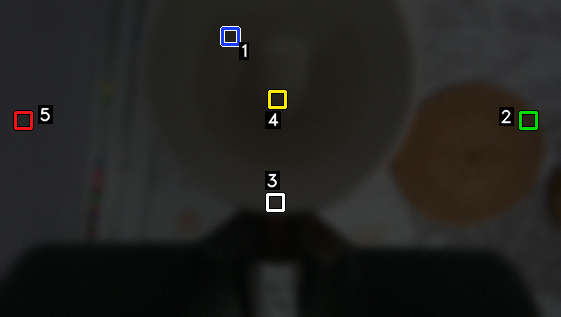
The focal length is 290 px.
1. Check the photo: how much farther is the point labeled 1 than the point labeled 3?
~2.0 centimetres
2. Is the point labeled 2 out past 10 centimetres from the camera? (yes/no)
yes
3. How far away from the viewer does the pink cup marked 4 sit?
~13.2 centimetres
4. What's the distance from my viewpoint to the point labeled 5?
~19.6 centimetres
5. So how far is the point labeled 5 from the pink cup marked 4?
~19.0 centimetres
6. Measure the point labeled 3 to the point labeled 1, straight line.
~6.7 centimetres
